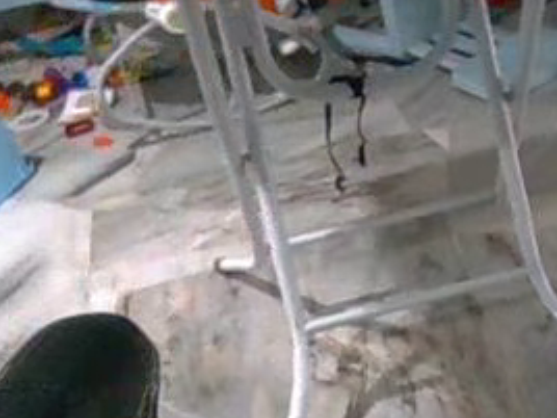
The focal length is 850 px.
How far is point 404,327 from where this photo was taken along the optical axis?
1320 mm

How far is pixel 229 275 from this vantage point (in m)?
1.554

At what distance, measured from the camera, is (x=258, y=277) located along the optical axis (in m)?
1.527

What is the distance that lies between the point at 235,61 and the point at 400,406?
520 millimetres

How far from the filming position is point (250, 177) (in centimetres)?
115.0

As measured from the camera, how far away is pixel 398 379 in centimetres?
122.6

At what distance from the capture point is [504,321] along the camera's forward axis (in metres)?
1.279

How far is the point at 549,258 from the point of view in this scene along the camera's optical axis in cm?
138.4

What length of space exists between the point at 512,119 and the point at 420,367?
38.4 cm

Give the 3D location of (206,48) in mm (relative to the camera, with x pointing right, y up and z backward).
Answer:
(-74, 170, -952)

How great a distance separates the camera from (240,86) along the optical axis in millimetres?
1116

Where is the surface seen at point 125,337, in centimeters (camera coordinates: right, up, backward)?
(-1.7, -1.5, -9.7)

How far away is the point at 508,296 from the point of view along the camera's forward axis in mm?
1326

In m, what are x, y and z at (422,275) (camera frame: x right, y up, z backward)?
(0.246, -0.113, -1.425)
